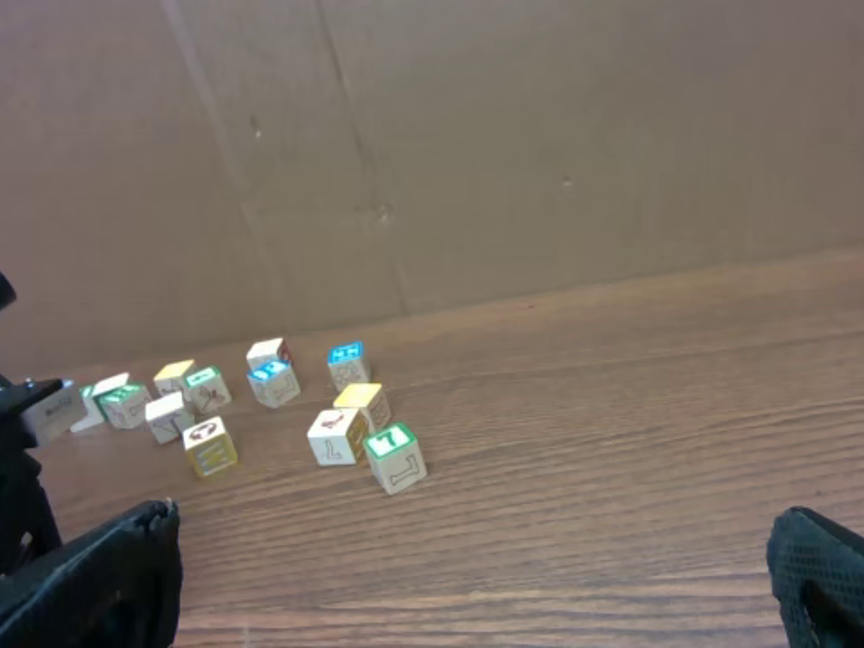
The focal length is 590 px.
- From the wrist camera view, how far is the teal-sided cube at pixel 391,447 from the fingertips? (Unit: mm) Leave out the unit.
= 300
- Is the gap between the fingertips and the pale wooden cube at pixel 211,450 smaller than 200 millimeters?
= No.
